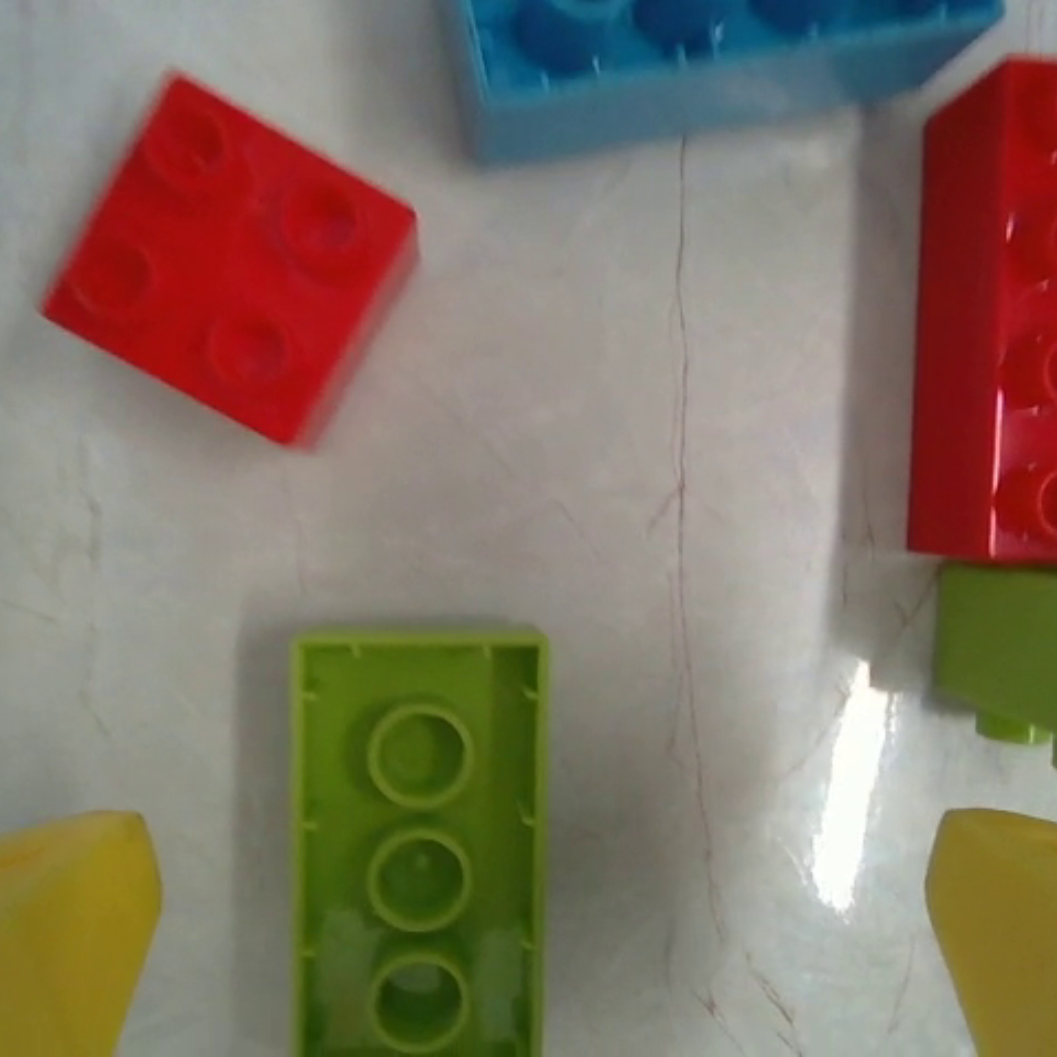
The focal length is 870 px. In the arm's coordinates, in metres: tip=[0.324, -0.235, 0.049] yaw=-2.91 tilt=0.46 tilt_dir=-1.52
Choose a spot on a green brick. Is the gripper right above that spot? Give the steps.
Green brick: pixel (421, 848)
Going straight down, the gripper lands at: (531, 810)
Error right in the image ≈ -0.014 m
Error up in the image ≈ -0.005 m
Image right, in the arm's axes = (cos(yaw), sin(yaw)) = (cos(-2.91), sin(-2.91)) = (-0.973, -0.230)
Image up, in the arm's axes = (-sin(yaw), cos(yaw)) = (0.230, -0.973)
Move = error right * image right + error up * image up = -0.014 * (-0.973, -0.230) + (-0.005) * (0.230, -0.973) = (0.012, 0.008) m
Target = tip + move = (0.324, -0.235) + (0.012, 0.008) = (0.336, -0.227) m
Distance to move = sqrt(0.012^2 + 0.008^2) = 0.014 m
Lined up (within 0.02 m)? 0.014 < 0.02, so yes
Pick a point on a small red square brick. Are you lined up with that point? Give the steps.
Small red square brick: pixel (234, 258)
Going straight down, the gripper lands at: (531, 810)
Error right in the image ≈ -0.034 m
Error up in the image ≈ 0.066 m
Image right, in the arm's axes = (cos(yaw), sin(yaw)) = (cos(-2.91), sin(-2.91)) = (-0.973, -0.230)
Image up, in the arm's axes = (-sin(yaw), cos(yaw)) = (0.230, -0.973)
Move = error right * image right + error up * image up = -0.034 * (-0.973, -0.230) + 0.066 * (0.230, -0.973) = (0.048, -0.056) m
Target = tip + move = (0.324, -0.235) + (0.048, -0.056) = (0.372, -0.291) m
Distance to move = sqrt(0.048^2 + (-0.056)^2) = 0.074 m
Lined up (within 0.02 m)? 0.074 >= 0.02, so no
